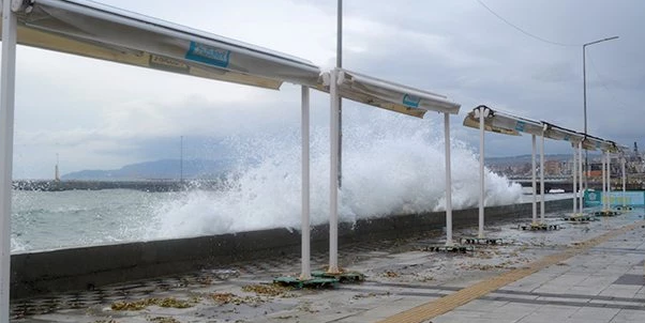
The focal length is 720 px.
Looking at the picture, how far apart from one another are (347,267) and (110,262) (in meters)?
3.93

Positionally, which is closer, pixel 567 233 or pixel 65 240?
pixel 567 233

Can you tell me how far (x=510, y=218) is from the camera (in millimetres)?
27820

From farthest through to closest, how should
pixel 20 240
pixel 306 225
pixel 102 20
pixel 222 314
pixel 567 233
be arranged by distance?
pixel 20 240, pixel 567 233, pixel 306 225, pixel 222 314, pixel 102 20

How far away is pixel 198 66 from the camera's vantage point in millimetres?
8369

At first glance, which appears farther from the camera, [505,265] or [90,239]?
[90,239]

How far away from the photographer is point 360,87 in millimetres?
10491

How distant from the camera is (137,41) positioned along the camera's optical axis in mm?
6855

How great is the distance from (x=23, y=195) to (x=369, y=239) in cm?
6156

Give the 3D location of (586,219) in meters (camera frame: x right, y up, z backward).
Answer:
(9.34, -2.07, -25.36)

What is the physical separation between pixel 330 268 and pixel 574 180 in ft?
62.0

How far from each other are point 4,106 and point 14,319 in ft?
9.40

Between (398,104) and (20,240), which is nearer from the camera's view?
(398,104)

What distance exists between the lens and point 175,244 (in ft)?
37.0

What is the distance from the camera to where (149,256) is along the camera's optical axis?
35.1 feet

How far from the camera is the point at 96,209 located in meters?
54.4

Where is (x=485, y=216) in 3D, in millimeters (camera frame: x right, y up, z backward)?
(5848, -1975, -25638)

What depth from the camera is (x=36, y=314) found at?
24.6ft

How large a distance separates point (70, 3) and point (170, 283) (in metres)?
5.07

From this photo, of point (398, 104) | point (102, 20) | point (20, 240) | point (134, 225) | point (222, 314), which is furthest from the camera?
point (134, 225)

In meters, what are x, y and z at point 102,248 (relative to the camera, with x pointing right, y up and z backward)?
(-3.02, -1.20, -9.80)

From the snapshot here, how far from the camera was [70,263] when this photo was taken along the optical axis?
30.5 ft

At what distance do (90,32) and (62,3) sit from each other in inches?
16.7
